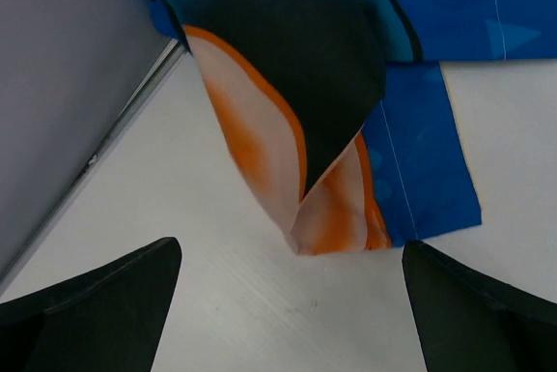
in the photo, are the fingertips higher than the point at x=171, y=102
No.

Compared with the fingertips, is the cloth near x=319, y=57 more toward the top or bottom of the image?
The cloth near x=319, y=57 is nearer the top of the image than the fingertips.

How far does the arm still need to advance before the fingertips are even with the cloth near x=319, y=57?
Estimated 7.8 cm.

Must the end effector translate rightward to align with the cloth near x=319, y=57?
Yes.

